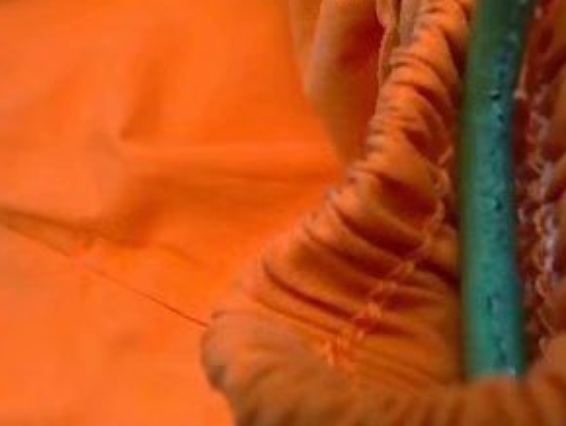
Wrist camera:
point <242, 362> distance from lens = 8cm
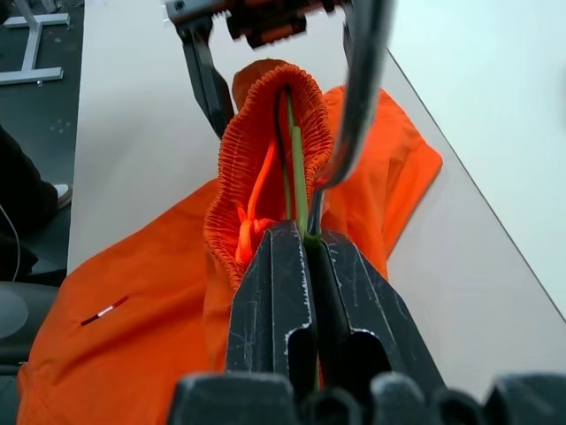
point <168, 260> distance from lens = 28cm
